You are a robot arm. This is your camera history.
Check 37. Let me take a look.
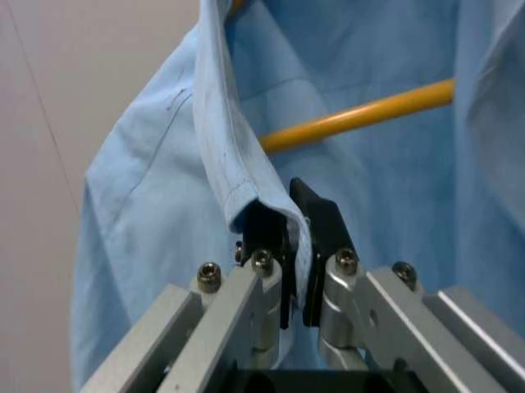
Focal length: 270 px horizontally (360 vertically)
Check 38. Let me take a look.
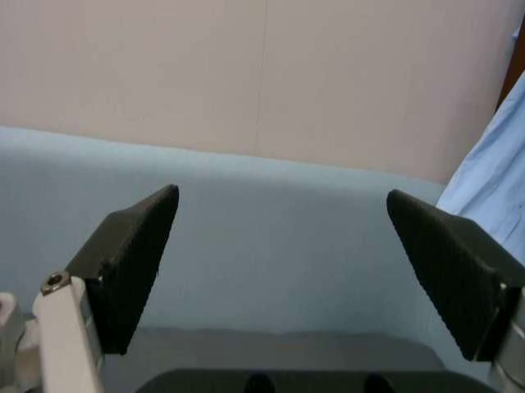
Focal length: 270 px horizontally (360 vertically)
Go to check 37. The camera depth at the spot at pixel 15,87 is 46.5 cm.
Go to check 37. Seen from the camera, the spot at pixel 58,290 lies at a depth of 48.8 cm.
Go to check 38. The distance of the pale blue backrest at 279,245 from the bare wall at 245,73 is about 37.2 cm.
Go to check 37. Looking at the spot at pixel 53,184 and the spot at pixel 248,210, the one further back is the spot at pixel 53,184.
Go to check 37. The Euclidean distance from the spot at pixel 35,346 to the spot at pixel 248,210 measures 56.3 cm.
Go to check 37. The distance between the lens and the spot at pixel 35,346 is 46.9 cm.
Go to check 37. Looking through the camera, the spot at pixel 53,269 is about 48.7 cm away.
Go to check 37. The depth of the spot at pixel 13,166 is 47.1 cm.
